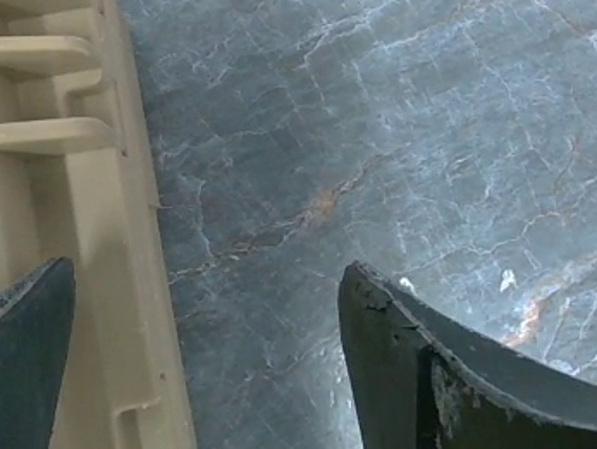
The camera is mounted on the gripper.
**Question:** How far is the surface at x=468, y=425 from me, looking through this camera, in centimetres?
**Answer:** 8

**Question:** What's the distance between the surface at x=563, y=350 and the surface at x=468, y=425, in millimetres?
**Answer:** 281

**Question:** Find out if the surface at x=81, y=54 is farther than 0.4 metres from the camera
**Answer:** no

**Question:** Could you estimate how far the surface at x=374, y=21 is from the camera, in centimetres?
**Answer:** 35

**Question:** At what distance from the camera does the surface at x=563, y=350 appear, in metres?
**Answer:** 0.34

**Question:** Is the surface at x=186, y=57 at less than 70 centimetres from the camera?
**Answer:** yes

